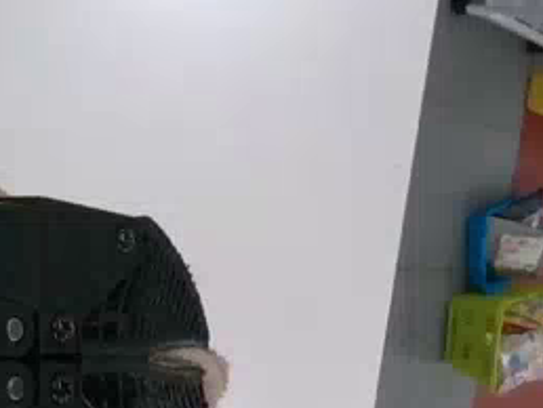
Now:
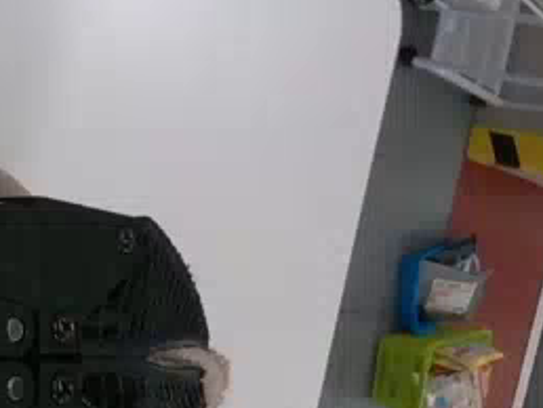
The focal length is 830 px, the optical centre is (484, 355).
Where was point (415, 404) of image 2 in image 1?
[489, 366]
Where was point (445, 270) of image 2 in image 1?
[512, 226]
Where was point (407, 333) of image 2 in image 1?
[477, 292]
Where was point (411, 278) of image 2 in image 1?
[478, 235]
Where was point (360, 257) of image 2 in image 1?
[424, 217]
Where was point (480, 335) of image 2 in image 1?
out of view
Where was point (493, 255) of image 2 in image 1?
out of view
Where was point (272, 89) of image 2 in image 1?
out of view
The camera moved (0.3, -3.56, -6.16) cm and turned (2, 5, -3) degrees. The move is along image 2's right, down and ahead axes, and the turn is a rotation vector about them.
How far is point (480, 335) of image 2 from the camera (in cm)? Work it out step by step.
Match in image 1: out of view, so can't triangulate
Depth ≈ 239.8 cm
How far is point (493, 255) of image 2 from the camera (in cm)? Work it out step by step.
Match in image 1: out of view, so can't triangulate
Depth ≈ 278.6 cm
